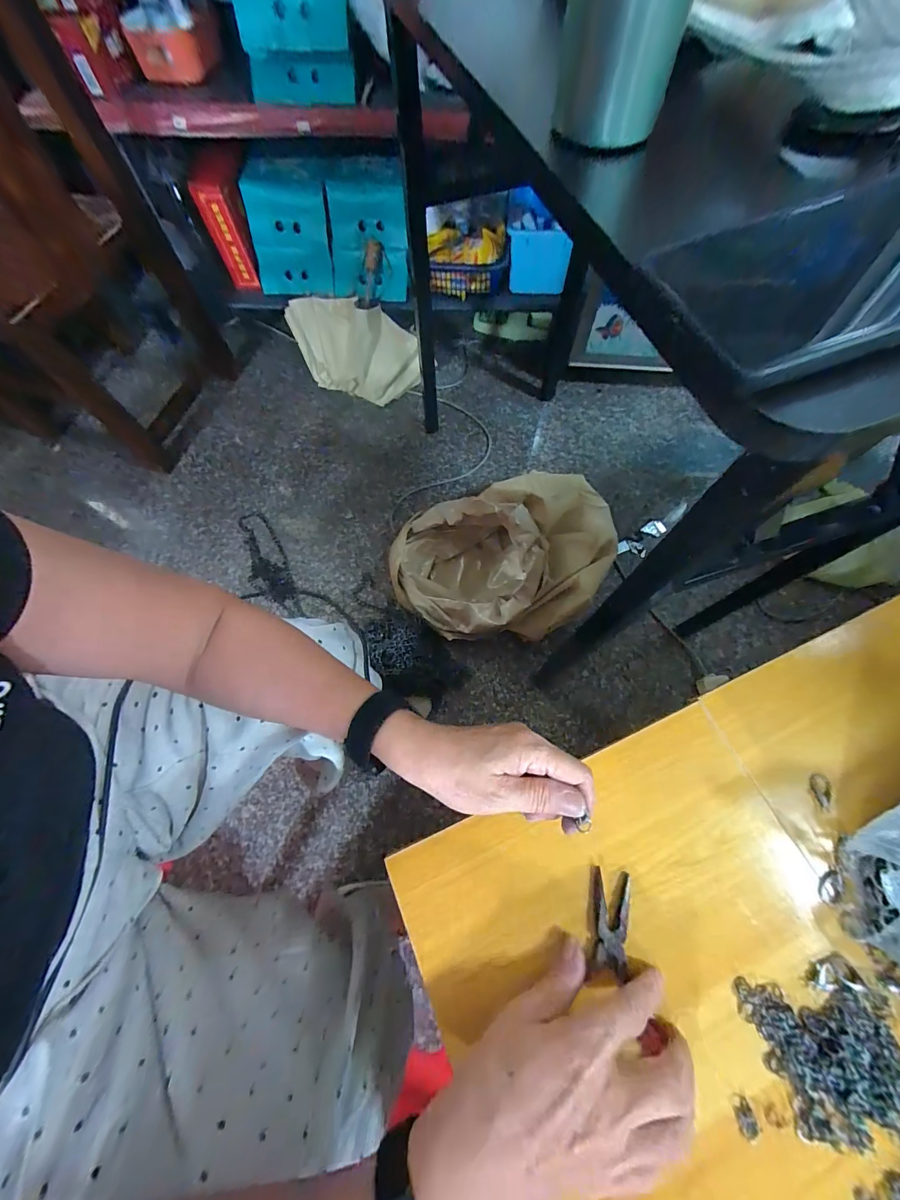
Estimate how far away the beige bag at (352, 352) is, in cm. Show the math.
Endpoints: (286, 321), (420, 365)
Real size ≈ 37.9 cm
Size in pixels = √((420 - 286)² + (365 - 321)²) = 141 px
Focal length ≈ 390 px
Depth = focal length · real size / size in pixels = 390 · 37.9 / 141 = 104.8 cm
